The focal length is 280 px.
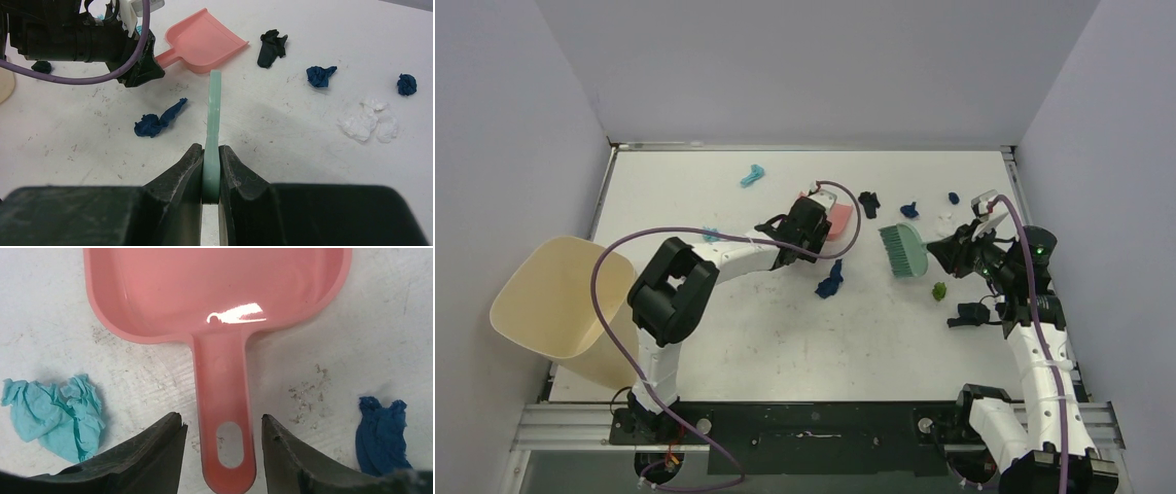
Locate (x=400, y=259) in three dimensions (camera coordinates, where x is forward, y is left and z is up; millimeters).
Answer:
(155, -104, 63)

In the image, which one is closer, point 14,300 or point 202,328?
point 202,328

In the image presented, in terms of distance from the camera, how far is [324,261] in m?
0.156

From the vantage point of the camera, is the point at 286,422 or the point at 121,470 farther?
the point at 286,422

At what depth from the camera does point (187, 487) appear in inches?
7.16

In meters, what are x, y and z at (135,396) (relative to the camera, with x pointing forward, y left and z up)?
(0.185, 0.053, -0.017)

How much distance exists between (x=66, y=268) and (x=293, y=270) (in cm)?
14.5

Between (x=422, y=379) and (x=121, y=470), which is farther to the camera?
(x=422, y=379)

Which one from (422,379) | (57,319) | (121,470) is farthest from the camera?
(57,319)

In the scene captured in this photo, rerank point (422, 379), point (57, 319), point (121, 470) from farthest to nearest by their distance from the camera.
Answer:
point (57, 319) → point (422, 379) → point (121, 470)

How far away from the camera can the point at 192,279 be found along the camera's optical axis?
0.174 metres

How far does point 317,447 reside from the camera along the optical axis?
16.6 centimetres

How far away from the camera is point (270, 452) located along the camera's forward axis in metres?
0.105

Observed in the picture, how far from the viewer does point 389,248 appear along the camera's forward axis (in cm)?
15.5

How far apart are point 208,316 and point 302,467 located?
12.0 cm

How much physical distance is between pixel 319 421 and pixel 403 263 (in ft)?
0.331

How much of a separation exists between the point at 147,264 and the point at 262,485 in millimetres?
155

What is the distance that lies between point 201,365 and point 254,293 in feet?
0.206

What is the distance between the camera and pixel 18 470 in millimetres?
203

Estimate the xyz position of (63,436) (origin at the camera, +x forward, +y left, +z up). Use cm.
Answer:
(18.3, 9.9, -4.2)

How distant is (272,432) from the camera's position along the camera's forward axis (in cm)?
10.9

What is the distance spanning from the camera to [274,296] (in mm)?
167

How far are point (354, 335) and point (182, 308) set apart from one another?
0.345 feet
